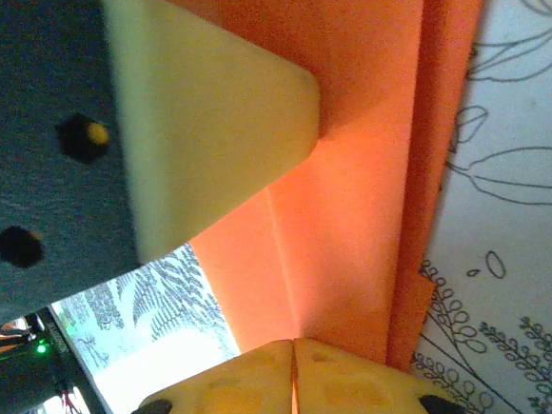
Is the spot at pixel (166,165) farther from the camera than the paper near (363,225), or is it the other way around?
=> The paper near (363,225)
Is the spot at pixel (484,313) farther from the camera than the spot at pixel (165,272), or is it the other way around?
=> The spot at pixel (165,272)
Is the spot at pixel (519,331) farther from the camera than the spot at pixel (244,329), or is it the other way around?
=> The spot at pixel (244,329)
